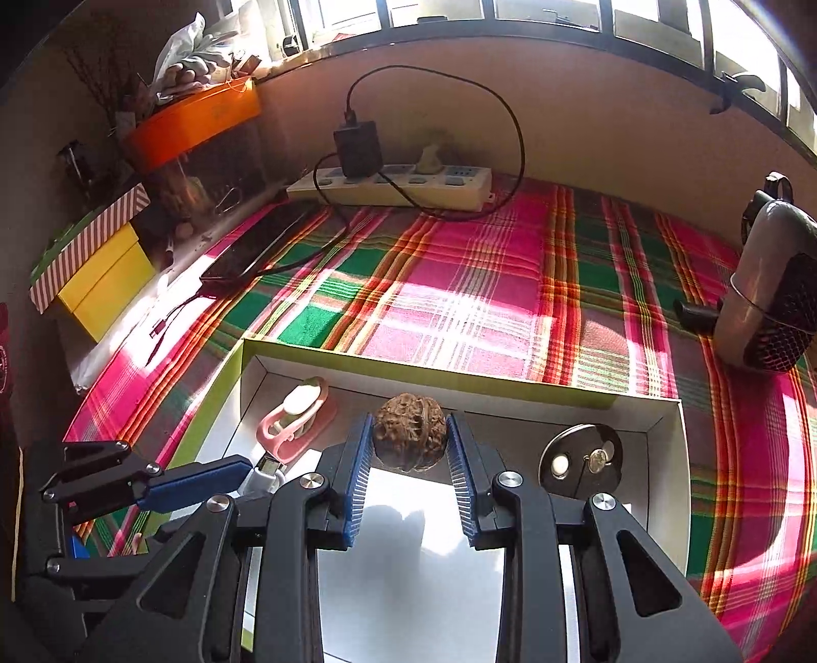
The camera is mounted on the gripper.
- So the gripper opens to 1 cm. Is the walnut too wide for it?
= Yes
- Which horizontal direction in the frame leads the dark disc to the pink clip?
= left
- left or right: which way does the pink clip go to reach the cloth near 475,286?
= right
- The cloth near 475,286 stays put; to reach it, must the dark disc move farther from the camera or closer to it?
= farther
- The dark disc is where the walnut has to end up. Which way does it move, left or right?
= right
